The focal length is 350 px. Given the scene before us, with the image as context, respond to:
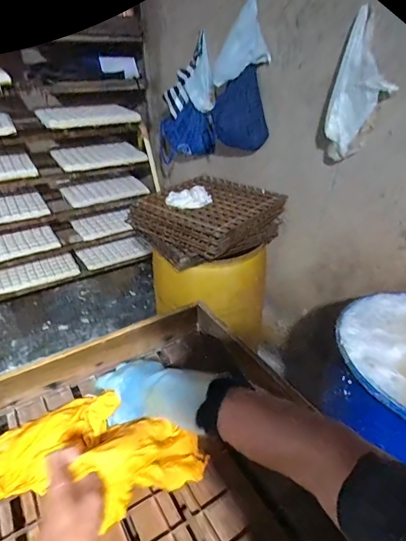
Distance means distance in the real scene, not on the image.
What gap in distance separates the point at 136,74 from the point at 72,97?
40.8cm

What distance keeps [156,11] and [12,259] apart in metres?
1.591

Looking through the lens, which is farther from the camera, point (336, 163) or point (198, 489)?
point (336, 163)

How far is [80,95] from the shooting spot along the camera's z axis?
2.054 m

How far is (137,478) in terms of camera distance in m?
0.509

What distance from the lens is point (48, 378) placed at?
27.58 inches

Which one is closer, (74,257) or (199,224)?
(199,224)

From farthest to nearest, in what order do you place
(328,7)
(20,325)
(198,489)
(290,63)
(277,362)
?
(20,325) → (277,362) → (290,63) → (328,7) → (198,489)

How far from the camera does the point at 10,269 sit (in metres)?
2.227

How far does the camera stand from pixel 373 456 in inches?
13.00

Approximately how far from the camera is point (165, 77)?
6.264 ft

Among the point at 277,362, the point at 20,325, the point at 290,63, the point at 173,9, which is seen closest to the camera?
the point at 290,63

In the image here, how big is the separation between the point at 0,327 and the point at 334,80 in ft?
7.706

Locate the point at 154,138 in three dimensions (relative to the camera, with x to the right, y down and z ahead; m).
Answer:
(-0.292, -0.804, 2.144)

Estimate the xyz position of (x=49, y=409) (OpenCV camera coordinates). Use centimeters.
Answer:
(-30.4, 27.6, 69.9)

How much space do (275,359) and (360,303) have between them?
0.952 metres

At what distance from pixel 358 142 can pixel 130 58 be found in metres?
1.368

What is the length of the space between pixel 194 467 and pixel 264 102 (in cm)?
141.4

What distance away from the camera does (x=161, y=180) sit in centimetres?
229.5

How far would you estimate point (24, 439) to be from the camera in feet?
1.960

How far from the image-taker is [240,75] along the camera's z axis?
1406 millimetres

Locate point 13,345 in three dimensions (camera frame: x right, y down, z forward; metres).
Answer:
(-1.192, 0.472, 2.221)

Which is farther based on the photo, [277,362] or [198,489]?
[277,362]
